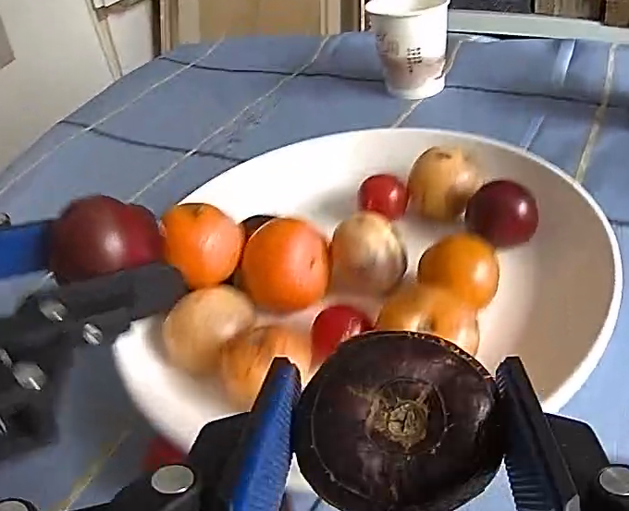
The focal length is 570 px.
In terms of distance from the camera, does the spot at 186,363 exceed the spot at 70,70? Return JSON.
Answer:
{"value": false}
The spot at 108,59 and the cup at 412,41: which one is nearer to the camera? Return JSON.
Answer:
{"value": "cup at 412,41"}
Measure how far the cup at 412,41 and the spot at 326,249 are from each other. [inches] A rough figure will do. Return JSON.
Answer:
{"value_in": 10}
If I'm looking through this camera, how far away is the spot at 419,439? [inches] A rough figure will do. Return JSON.
Answer:
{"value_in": 4}
How much further from the camera does the spot at 400,256 appear to be than the spot at 303,399? [inches] A rough figure will do. Return JSON.
Answer:
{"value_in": 7}
Quick check: how far is the spot at 419,439 from the spot at 400,256? [inches] A rough figure will do. Return JSON.
Answer:
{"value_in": 7}
